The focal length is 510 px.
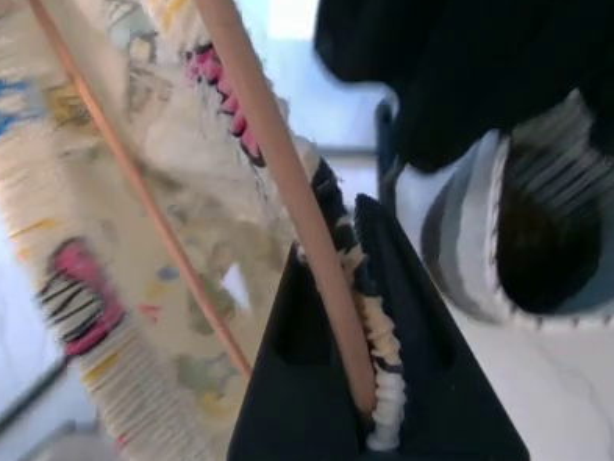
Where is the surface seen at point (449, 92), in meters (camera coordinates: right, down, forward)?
(0.161, -0.155, 0.570)

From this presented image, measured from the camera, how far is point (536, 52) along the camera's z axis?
44.8 centimetres

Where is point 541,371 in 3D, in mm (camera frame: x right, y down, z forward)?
(508, 304, 1098)

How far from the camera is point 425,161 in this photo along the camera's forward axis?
70.2 cm

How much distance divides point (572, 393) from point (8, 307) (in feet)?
3.942

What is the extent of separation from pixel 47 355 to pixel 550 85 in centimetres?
100.3

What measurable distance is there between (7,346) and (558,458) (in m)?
1.154

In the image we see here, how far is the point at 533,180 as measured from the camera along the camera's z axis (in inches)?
44.38

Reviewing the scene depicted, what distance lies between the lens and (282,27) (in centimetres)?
122.9

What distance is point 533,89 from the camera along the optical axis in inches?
19.04

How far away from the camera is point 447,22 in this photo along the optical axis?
0.519 metres

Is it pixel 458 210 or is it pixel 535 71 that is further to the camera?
pixel 458 210

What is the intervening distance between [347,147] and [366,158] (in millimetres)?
50

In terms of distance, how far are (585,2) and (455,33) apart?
144mm

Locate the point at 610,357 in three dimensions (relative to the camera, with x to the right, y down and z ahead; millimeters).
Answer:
(670, 279, 1117)

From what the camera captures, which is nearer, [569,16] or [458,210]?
[569,16]

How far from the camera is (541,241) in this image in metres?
1.152

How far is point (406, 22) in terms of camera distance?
0.588 meters

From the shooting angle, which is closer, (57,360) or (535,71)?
(535,71)

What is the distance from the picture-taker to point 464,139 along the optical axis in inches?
23.78

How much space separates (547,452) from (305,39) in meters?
1.069
